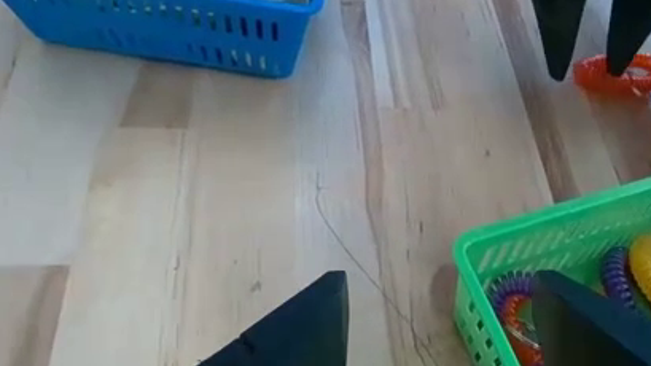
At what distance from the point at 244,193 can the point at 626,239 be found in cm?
17.8

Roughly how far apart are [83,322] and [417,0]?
260mm

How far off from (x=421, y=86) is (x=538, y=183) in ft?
0.281

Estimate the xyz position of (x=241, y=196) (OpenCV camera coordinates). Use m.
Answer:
(-0.037, 0.006, 0.243)

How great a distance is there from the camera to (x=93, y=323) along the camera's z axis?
20.8 centimetres

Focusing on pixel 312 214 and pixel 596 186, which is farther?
pixel 596 186

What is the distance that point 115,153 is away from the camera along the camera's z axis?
0.825ft

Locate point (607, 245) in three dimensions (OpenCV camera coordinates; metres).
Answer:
(0.129, 0.029, 0.220)

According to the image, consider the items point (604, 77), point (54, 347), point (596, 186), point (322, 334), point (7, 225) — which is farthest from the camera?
point (604, 77)

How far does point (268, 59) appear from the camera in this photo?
266 millimetres

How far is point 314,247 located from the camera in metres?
0.232

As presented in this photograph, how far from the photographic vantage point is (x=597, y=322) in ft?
0.240

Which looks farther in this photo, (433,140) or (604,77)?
(604,77)

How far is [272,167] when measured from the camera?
25.3cm

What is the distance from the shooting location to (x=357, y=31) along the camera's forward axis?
311 mm

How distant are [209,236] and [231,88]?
8.6cm

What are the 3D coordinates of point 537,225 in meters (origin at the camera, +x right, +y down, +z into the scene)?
(0.080, 0.016, 0.185)

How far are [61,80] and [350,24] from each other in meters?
0.155

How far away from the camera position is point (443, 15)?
1.073ft

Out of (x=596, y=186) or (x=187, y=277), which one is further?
(x=596, y=186)

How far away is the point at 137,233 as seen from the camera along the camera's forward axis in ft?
0.755

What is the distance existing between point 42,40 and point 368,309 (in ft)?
0.701

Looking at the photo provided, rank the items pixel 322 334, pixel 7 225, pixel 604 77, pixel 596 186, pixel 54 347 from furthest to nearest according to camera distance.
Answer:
pixel 604 77 → pixel 596 186 → pixel 7 225 → pixel 54 347 → pixel 322 334
